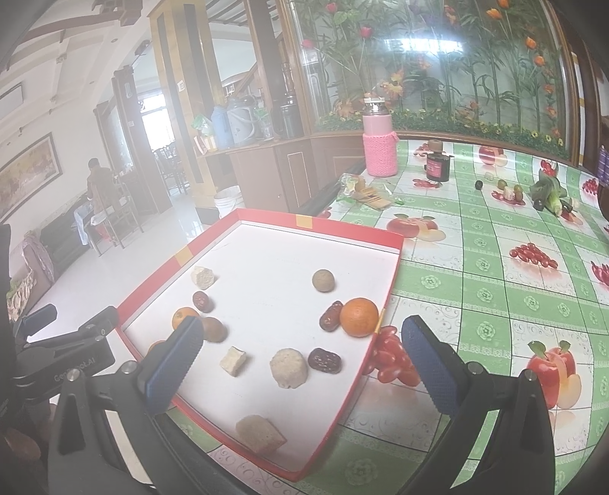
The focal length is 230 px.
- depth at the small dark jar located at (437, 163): 0.422m
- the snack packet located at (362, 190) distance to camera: 0.404m
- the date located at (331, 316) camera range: 0.195m
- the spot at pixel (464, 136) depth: 0.935m
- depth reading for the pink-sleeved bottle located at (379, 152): 0.468m
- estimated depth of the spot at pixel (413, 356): 0.087m
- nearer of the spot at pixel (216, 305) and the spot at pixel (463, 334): the spot at pixel (463, 334)
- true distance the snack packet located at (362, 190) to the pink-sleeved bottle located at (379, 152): 0.142m
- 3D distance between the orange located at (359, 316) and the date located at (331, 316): 0.028m
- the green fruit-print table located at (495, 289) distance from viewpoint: 0.193m
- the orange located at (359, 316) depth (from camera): 0.176m
